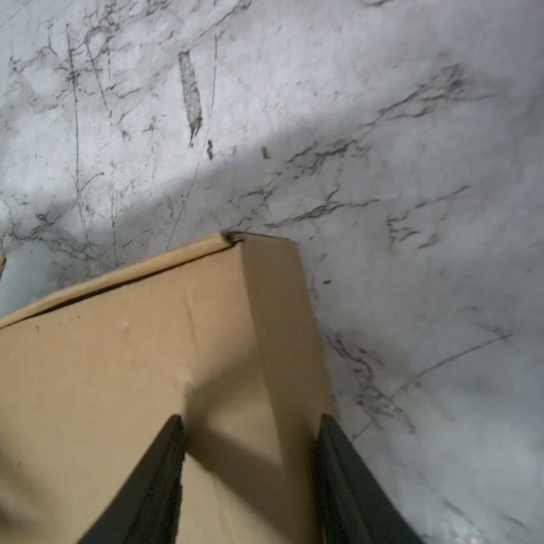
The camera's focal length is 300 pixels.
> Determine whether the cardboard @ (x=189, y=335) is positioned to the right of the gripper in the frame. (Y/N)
N
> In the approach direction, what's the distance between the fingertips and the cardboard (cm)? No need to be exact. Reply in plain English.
Looks like 1 cm.
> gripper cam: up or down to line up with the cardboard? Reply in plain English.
Up, in the camera frame.
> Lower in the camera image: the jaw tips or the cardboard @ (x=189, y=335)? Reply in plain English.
In the camera image, the jaw tips appear lower than the cardboard @ (x=189, y=335).
